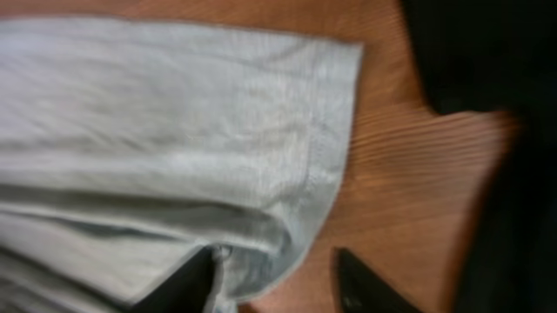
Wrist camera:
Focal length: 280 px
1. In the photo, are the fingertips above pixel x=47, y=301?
Yes.
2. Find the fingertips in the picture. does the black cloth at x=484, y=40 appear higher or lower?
In the picture, the black cloth at x=484, y=40 appears higher than the fingertips.
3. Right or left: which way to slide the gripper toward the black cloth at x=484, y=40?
I'd say right.
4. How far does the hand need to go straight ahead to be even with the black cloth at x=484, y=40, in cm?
It's 7 cm.
